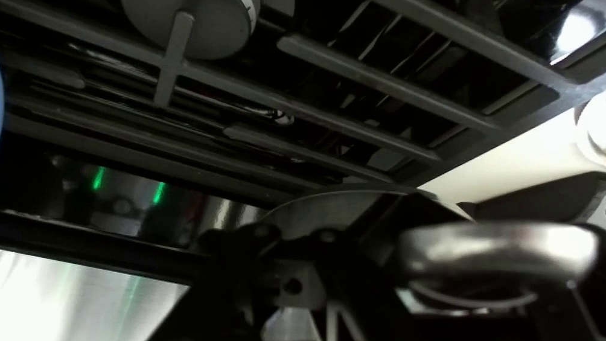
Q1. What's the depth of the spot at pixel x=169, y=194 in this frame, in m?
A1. Roughly 0.382 m.

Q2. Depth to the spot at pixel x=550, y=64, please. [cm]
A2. Looks like 20.3 cm.

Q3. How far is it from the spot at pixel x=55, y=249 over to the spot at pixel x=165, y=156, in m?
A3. 0.102 m or so.

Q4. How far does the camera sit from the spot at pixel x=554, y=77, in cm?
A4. That's 20.4 cm.

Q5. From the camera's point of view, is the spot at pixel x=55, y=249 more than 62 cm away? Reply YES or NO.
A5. NO

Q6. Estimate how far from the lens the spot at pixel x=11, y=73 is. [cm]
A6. About 27.1 cm.

